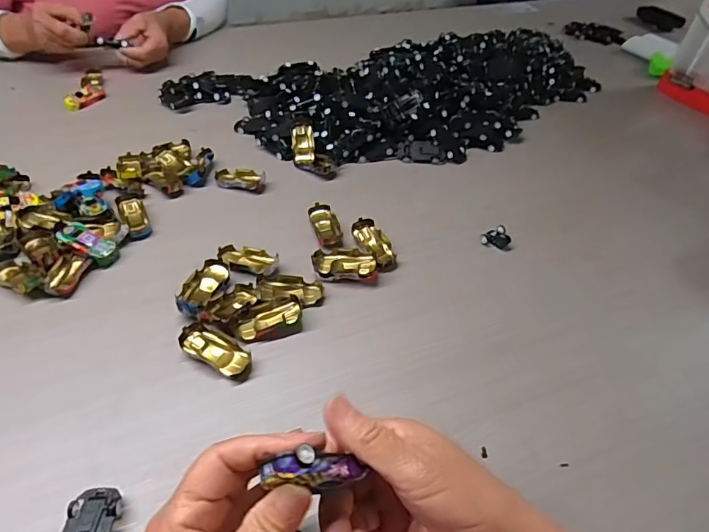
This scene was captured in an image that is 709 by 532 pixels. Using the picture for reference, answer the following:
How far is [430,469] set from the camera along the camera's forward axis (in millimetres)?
240

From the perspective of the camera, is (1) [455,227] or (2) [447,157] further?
(2) [447,157]

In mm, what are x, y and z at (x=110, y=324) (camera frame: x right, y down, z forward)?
(-224, 54, 434)

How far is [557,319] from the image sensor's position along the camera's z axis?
1.538 feet

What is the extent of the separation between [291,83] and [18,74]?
0.489 metres

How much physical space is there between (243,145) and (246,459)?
50.4cm

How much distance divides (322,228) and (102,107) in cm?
45.3

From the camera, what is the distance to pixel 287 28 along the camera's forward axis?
1.332m

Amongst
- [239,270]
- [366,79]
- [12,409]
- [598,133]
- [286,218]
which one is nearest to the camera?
[12,409]

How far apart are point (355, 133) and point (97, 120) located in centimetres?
38.9

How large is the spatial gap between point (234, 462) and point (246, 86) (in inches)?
26.91

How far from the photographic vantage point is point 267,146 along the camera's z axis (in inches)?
25.59

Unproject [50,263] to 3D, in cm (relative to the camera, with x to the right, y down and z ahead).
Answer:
(-30.1, -0.3, 46.7)

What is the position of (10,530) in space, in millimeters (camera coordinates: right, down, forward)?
(-223, 172, 305)

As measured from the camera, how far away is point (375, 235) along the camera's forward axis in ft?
1.717

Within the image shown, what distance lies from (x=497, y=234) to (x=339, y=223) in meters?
0.176

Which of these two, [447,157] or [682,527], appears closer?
[682,527]

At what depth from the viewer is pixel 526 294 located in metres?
0.490

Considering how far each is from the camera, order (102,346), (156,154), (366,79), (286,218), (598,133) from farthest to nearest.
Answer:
(598,133)
(366,79)
(156,154)
(286,218)
(102,346)

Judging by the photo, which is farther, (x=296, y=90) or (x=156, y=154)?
(x=296, y=90)

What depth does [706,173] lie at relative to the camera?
25.57 inches

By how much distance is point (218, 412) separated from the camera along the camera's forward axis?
37.5 centimetres

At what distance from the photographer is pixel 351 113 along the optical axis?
657 mm
